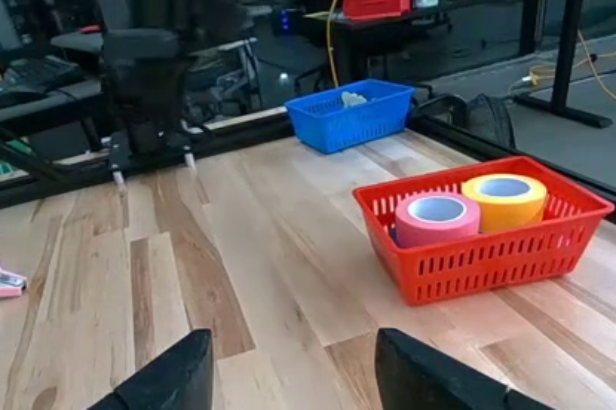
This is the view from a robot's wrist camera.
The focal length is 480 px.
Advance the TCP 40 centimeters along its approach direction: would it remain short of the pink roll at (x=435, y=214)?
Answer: No.
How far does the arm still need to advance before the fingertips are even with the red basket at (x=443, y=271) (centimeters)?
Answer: 22.0 centimeters.
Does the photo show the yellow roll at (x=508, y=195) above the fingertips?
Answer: Yes.
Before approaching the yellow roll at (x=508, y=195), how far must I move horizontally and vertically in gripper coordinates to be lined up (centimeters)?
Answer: 18.8 centimeters right and 2.4 centimeters down.
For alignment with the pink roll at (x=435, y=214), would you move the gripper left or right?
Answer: Right.
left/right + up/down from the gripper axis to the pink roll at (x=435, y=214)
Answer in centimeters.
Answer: 12.7 centimeters right and 3.6 centimeters down.
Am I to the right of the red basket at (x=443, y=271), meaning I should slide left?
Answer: No.
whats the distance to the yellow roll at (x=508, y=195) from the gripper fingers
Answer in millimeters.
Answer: 333 millimeters.
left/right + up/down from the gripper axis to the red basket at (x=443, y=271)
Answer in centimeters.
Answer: 12.3 centimeters right and 6.7 centimeters down.
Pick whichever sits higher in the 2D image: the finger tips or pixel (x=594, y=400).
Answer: The finger tips.
